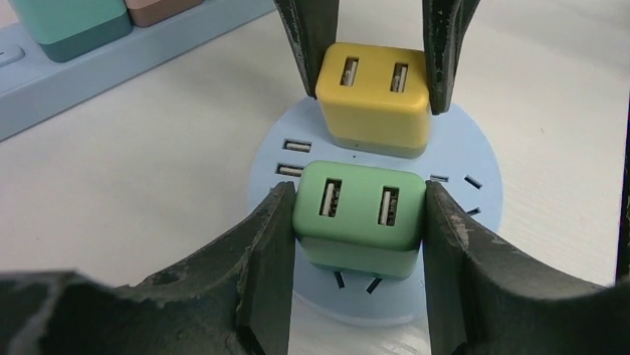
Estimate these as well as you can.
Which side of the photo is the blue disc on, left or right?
Right
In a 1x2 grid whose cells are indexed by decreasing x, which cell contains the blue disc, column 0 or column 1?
Column 0
